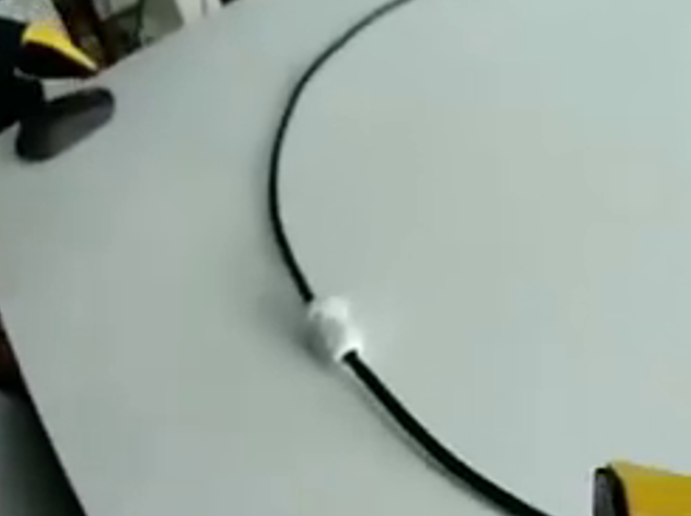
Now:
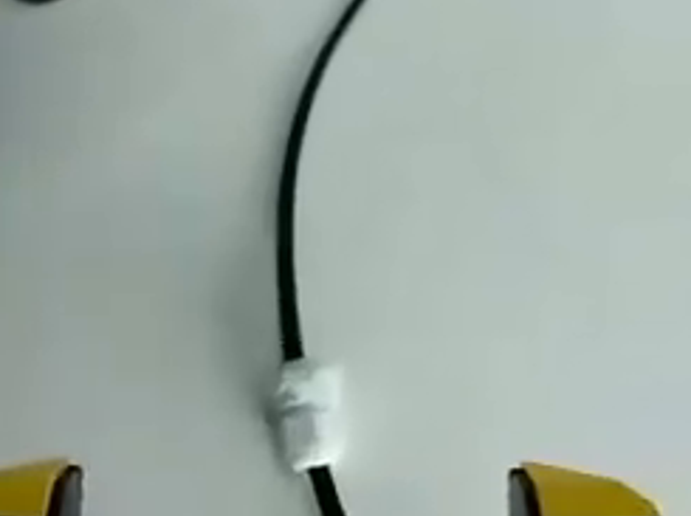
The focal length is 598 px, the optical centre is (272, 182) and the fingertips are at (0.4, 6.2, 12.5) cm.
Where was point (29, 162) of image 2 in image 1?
[77, 256]
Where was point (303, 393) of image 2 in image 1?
[324, 312]
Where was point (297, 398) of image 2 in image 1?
[323, 316]
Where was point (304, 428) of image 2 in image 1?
[333, 332]
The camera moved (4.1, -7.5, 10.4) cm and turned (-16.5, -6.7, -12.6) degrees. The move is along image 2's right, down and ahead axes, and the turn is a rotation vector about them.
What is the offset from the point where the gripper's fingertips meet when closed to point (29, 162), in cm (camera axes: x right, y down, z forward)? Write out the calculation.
Same point in image 1: (77, 256)
Lens distortion: noticeable, but triangulation still works here
Without the rotation = (77, 256) rotated by (16.5, 6.7, 12.6) degrees = (157, 48)
Disparity in x = 157 - 29 = 128 px
Pixels from centre = 157 - 272 = -115 px
Depth = (focal length · move right - pixels from centre · move ahead) / disparity = (598 · 4.1 - (-115) · 10.4) / 128 = (2451.8 - (-1196)) / 128 = 3647.8 / 128 = 28.5 cm
Right of the camera ≈ -12.3 cm
Down from the camera ≈ -1.1 cm
From the fingertips = (right, down, depth) - fingertips = (-12.3, -1.1, 28.5) - (0.4, 6.2, 12.5) = (-12.7, -7.3, 16.0) cm
Is that point where the fingertips would close? no
